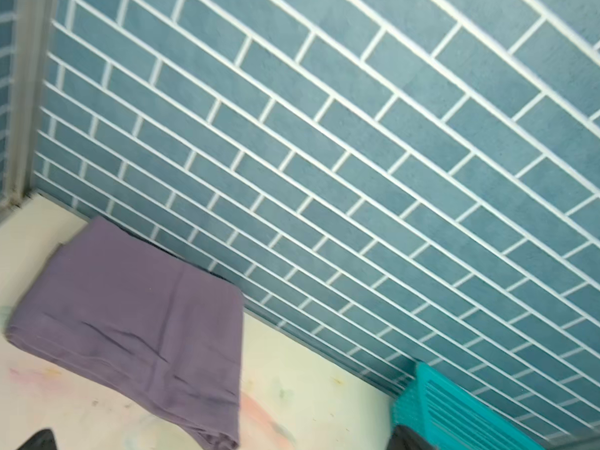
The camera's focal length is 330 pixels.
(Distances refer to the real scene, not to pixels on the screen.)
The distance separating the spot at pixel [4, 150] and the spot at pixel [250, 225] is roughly 414 mm.
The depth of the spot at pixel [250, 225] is 565 mm.
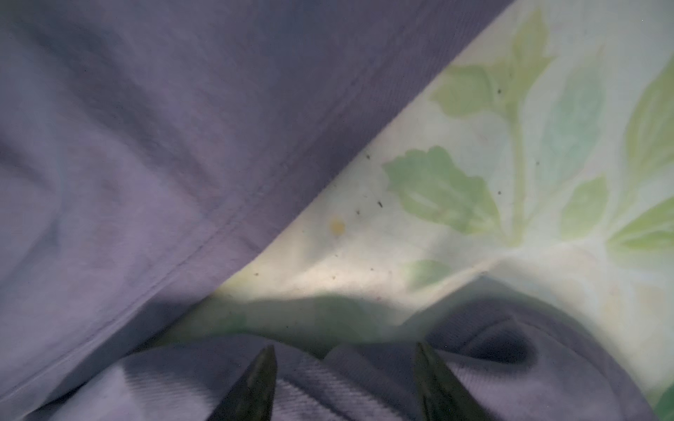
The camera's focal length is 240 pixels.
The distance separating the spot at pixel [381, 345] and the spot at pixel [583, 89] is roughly 131 mm.
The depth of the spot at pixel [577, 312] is 111 mm.
